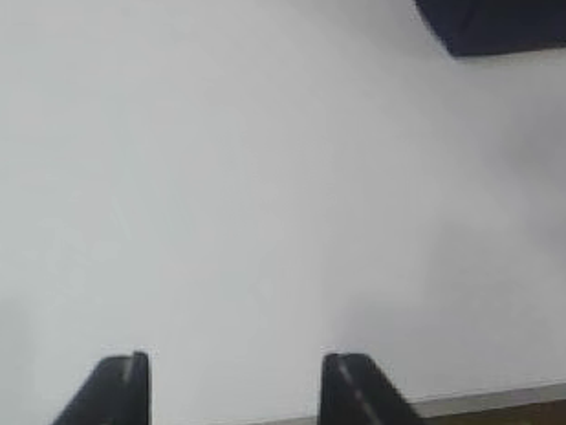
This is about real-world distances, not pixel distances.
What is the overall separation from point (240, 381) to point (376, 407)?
24.7cm

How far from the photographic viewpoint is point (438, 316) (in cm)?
36.1

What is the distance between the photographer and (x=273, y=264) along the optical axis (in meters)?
0.373

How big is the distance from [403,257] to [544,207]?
6.6cm

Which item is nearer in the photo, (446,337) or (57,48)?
(446,337)

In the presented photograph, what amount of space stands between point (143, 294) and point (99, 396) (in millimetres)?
266

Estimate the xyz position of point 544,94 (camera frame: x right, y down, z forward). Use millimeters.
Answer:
(121, -55, 427)

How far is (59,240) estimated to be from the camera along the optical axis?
37.8cm

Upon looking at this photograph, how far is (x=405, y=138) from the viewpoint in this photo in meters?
0.412

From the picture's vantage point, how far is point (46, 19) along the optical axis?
0.455 meters

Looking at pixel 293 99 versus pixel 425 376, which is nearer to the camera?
pixel 425 376

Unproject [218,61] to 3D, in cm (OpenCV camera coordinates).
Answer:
(-3.1, -7.4, 43.9)

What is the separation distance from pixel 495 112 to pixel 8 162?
0.224 m

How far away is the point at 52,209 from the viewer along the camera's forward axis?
1.270 ft

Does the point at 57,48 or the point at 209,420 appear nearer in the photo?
the point at 209,420

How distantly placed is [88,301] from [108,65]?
5.20 inches

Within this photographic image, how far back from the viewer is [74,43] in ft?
1.462

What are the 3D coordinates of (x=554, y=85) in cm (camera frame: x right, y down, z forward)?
(12.6, -6.0, 43.0)

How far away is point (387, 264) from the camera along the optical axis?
1.228ft

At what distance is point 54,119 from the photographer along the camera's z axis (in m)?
0.417

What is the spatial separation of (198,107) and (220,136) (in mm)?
21
